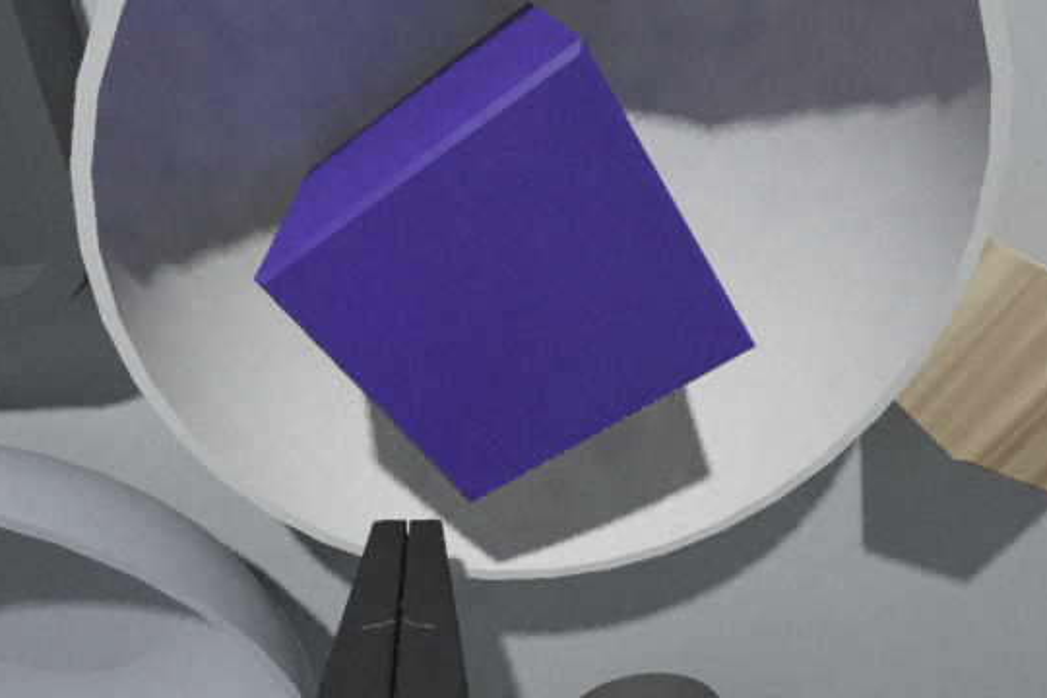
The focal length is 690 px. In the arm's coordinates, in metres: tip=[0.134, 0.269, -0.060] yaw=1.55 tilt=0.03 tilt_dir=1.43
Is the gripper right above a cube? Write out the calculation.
Cube: pixel (1005, 375)
Going straight down, the gripper lands at: (413, 418)
Offset right in the image ~ 0.123 m
Offset up in the image ~ 0.021 m
Image right, in the arm's axes = (cos(yaw), sin(yaw)) = (cos(1.55), sin(1.55)) = (0.021, 1.000)
Image up, in the arm's axes = (-sin(yaw), cos(yaw)) = (-1.000, 0.021)
Move = offset right * image right + offset up * image up = 0.123 * (0.021, 1.000) + 0.021 * (-1.000, 0.021) = (-0.018, 0.123) m
Goal = tip + move = (0.134, 0.269) + (-0.018, 0.123) = (0.116, 0.392) m
Length of the move = sqrt((-0.018)**2 + 0.123**2) = 0.124 m
Lined up (within 0.02 m)? 0.124 >= 0.02, so no
